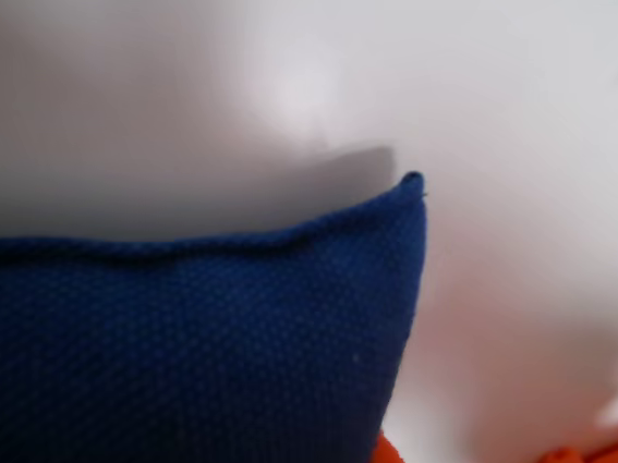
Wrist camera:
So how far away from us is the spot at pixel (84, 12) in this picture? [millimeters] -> 59mm
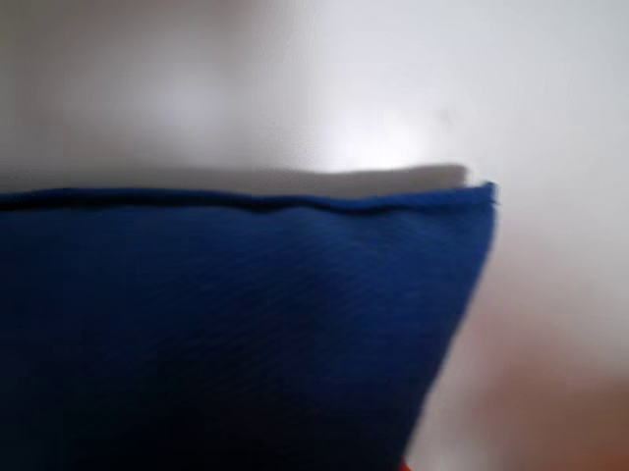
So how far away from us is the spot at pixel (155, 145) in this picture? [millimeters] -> 74mm
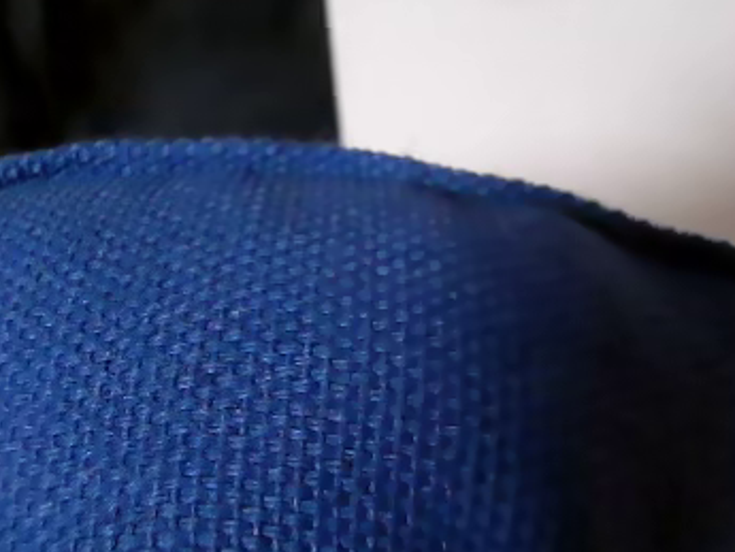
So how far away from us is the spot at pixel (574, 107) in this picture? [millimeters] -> 256mm
